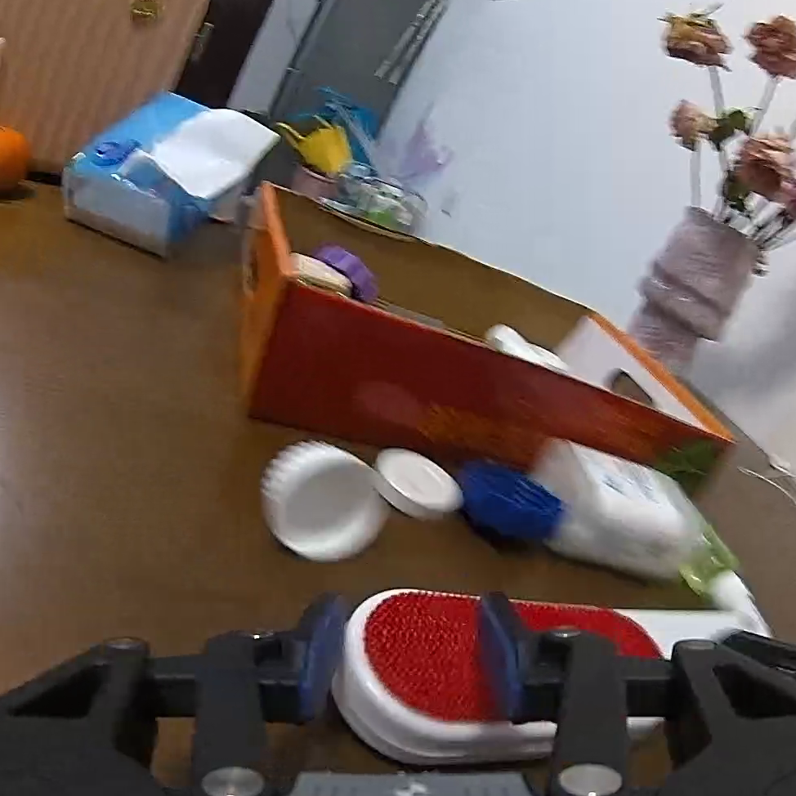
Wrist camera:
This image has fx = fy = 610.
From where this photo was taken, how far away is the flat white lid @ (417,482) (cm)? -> 28.2 cm
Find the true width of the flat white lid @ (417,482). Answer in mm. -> 44 mm
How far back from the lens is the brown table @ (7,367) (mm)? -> 226 mm
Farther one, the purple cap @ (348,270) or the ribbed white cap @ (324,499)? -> the purple cap
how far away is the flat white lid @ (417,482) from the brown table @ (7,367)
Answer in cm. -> 19.7 cm
